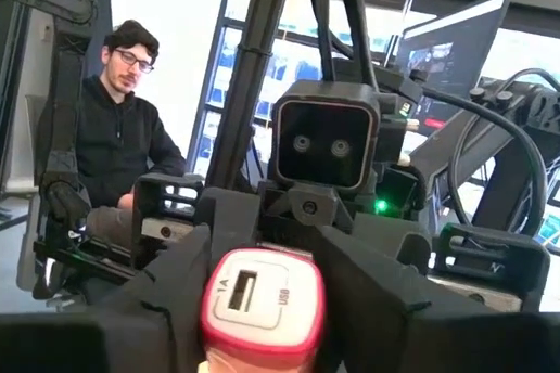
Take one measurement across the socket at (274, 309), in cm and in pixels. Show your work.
True size ≈ 2.9 cm
Edge pixels: (201, 309), (326, 309)
Size in the image = 326 − 201 = 125 px
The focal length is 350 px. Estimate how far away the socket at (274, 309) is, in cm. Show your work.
Depth = focal length × true size / size in the image = 350 × 2.9 / 125 = 8.1 cm
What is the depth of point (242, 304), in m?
0.081
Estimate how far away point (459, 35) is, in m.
0.805
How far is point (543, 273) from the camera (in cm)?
13.8
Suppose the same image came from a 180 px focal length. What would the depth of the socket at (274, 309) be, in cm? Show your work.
Depth = focal length × true size / size in the image = 180 × 2.9 / 125 = 4.2 cm
